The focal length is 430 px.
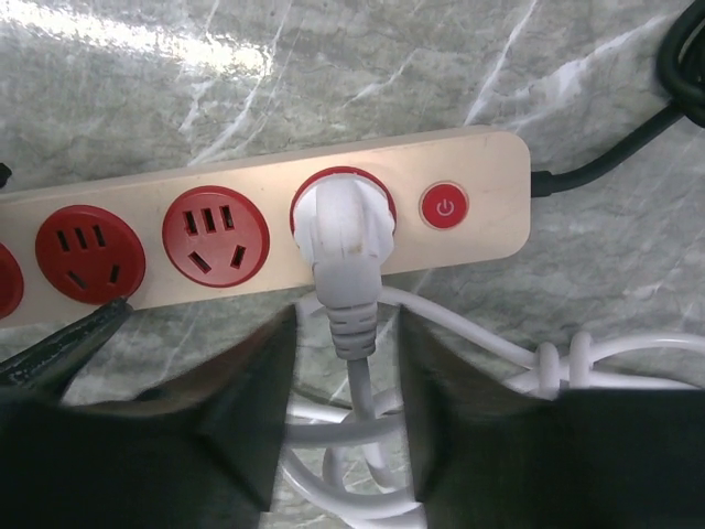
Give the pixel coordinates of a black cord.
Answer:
[617, 154]

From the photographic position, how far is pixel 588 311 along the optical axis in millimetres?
202

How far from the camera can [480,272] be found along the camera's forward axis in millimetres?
193

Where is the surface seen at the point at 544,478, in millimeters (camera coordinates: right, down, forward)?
(14, 17, 33)

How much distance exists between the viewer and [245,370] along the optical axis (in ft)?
0.29

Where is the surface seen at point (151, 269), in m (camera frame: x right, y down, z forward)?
(-0.075, 0.003, 0.155)

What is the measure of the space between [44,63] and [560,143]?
19.8cm

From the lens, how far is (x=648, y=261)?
0.637 feet

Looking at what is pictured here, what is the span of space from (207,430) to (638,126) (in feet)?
0.63

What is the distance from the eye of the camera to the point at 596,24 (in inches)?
6.28

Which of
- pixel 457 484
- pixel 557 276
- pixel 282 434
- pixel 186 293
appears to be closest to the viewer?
pixel 457 484

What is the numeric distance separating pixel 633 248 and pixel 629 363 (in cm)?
6.2

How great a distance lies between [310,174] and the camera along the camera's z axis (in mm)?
146

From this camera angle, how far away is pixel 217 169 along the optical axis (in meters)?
0.15

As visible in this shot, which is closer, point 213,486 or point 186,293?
point 213,486

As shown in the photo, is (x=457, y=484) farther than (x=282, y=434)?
No

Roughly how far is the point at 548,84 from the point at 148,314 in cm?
19.3

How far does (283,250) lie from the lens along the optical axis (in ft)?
0.51

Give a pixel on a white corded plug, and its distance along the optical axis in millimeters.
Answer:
(344, 236), 126 millimeters
